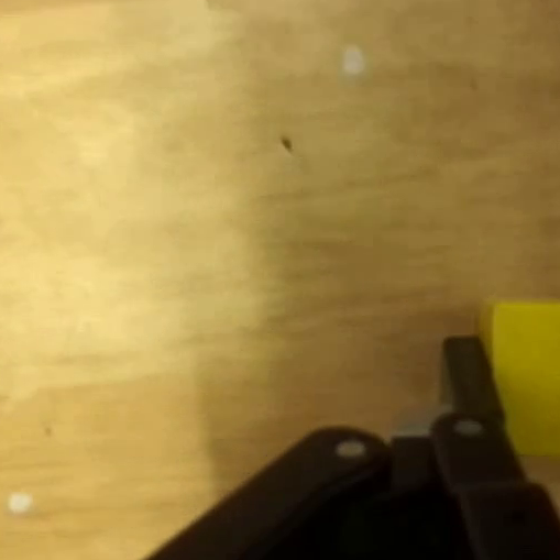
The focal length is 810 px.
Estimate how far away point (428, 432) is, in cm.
12.8
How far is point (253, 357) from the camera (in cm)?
17.3
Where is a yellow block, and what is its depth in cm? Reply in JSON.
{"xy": [539, 337], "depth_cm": 14.9}
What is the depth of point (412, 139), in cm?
16.6
